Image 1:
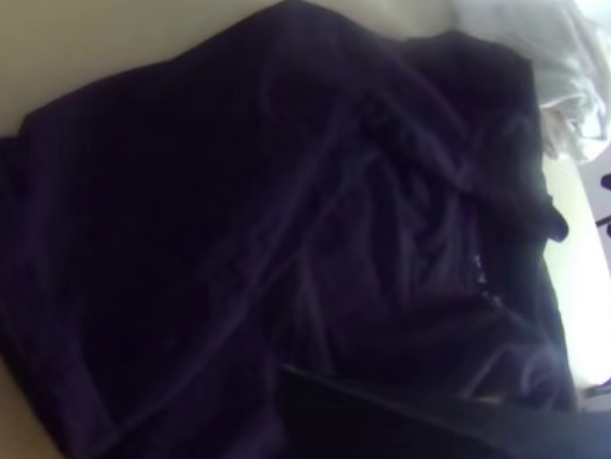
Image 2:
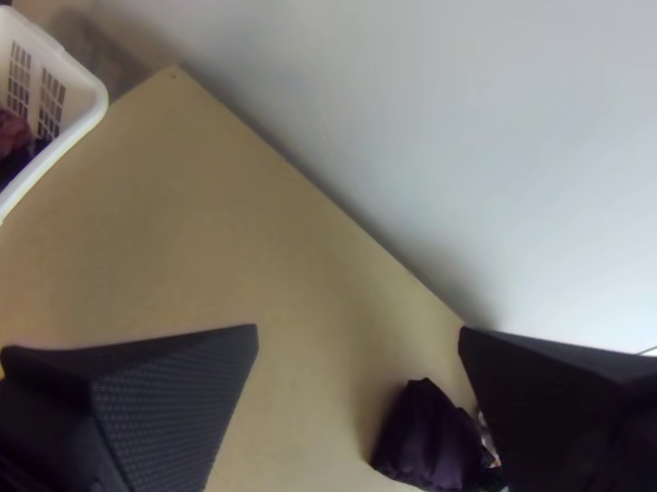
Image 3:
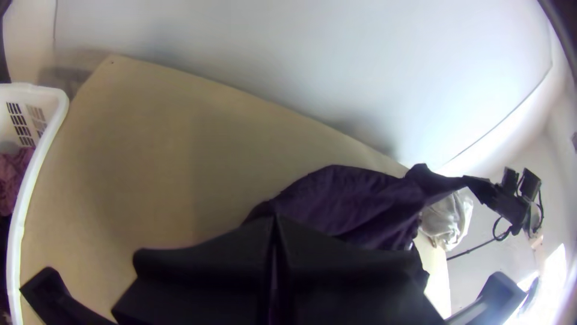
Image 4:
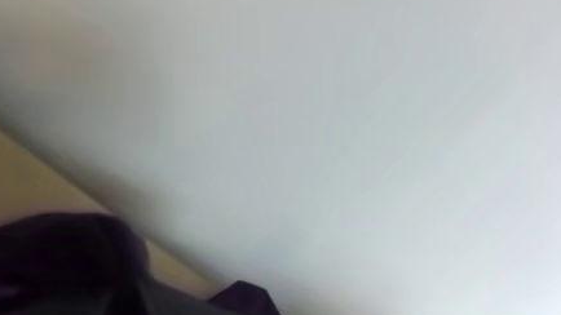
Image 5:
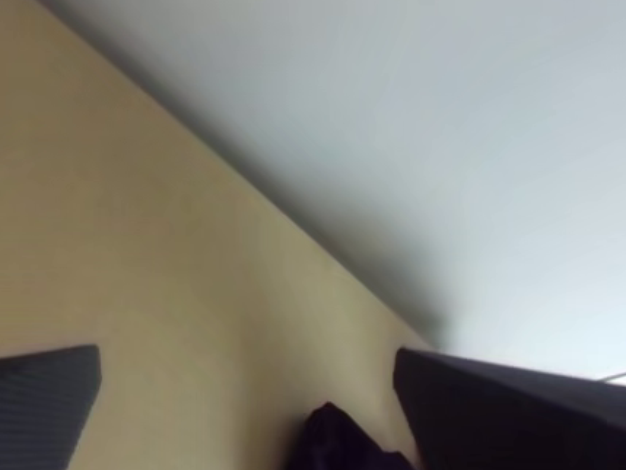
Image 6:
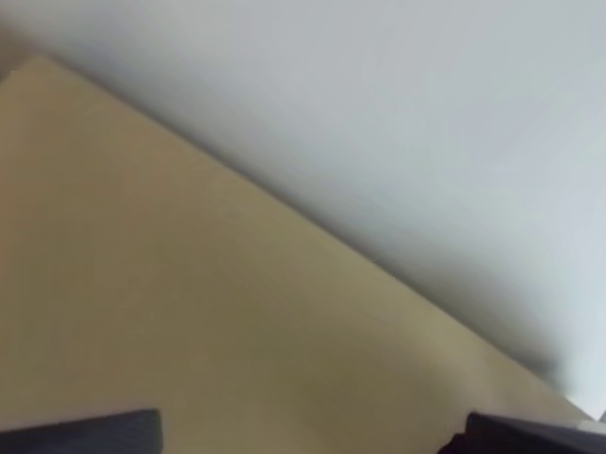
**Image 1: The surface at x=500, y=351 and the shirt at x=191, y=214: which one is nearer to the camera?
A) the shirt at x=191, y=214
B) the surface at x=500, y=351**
A

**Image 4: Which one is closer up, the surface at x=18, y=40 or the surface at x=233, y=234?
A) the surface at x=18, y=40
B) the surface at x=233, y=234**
A

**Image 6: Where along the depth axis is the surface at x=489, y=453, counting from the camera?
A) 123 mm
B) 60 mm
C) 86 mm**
C

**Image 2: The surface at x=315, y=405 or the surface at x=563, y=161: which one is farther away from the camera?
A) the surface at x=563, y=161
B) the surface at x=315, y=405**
A

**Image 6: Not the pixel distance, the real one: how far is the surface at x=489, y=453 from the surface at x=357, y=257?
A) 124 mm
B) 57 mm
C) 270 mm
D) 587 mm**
D

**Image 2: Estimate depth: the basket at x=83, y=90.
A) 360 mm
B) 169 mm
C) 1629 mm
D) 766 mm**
A

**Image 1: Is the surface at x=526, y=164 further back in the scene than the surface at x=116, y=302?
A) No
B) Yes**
B

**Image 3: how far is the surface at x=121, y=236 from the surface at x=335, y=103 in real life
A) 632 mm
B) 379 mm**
A

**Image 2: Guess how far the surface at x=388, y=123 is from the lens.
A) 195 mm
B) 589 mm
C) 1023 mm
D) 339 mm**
B

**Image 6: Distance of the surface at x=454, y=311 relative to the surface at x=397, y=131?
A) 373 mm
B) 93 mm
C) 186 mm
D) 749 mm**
A

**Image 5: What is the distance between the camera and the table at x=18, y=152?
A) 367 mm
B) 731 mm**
A

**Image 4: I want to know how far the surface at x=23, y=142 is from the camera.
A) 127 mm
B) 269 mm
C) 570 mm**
C

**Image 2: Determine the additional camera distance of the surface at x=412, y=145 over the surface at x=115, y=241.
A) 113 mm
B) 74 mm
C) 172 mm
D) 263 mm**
D

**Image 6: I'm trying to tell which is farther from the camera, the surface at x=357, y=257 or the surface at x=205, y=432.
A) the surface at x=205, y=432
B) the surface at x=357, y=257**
B

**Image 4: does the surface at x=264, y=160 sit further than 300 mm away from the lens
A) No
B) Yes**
B

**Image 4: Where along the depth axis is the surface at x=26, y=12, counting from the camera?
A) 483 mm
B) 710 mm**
A

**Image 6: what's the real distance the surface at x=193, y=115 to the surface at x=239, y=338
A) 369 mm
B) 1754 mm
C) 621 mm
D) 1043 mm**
A

